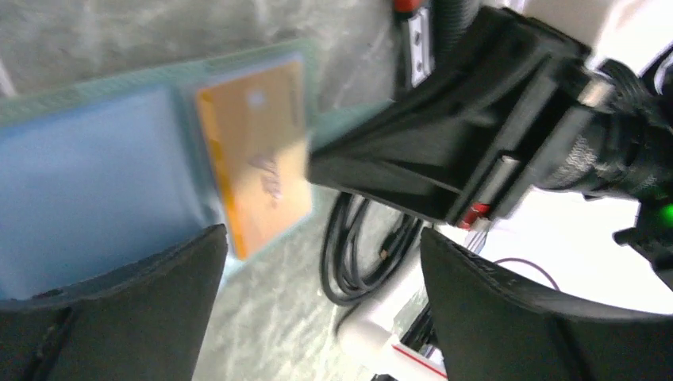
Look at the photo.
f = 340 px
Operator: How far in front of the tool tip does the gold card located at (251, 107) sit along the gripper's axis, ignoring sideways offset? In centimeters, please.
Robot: 3.9
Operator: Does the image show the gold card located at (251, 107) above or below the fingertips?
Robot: above
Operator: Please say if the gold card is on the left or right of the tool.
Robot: left
